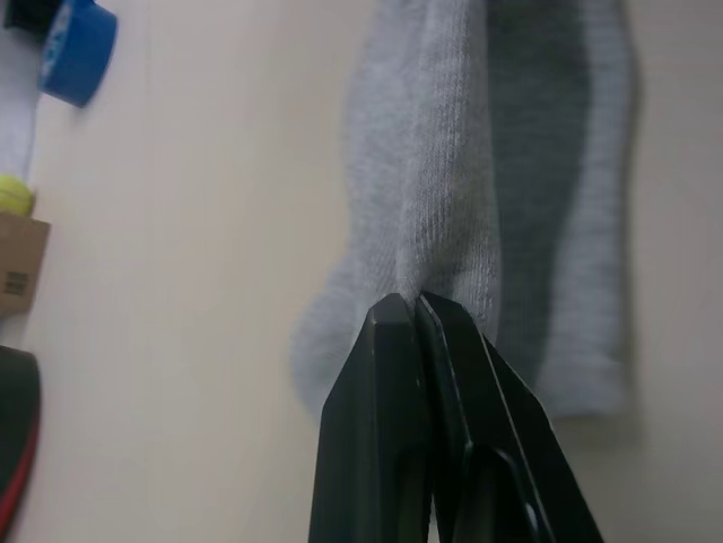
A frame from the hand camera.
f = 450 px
Input: From the camera, how far is pixel (625, 253)? Reply in plain English.
Output: The z-distance from the camera to pixel (625, 253) is 0.099 meters.
Input: i need the depth for pixel (444, 114)
Reply in plain English.
Output: Looking through the camera, pixel (444, 114) is about 0.095 meters away.
Input: What's the depth to pixel (546, 360)? Reply in plain English.
Output: Relative to the camera, pixel (546, 360) sits at a depth of 0.098 meters.
Input: Would you say pixel (470, 367) or pixel (449, 274) is farther from the camera? Reply in plain English.
Output: Comparing pixel (449, 274) and pixel (470, 367), the more distant object is pixel (449, 274).
Input: how far away is pixel (424, 296) from the camera in this shot
Reply in plain English.
Output: The camera is separated from pixel (424, 296) by 0.081 meters.
Input: what is distance of pixel (496, 412) to the camera
Reply in plain English.
Output: Relative to the camera, pixel (496, 412) sits at a depth of 0.061 meters.
Input: For the log: distance between pixel (470, 367) and pixel (424, 296)? Reply in plain English.
Output: The segment joining pixel (470, 367) and pixel (424, 296) has a length of 0.019 meters.
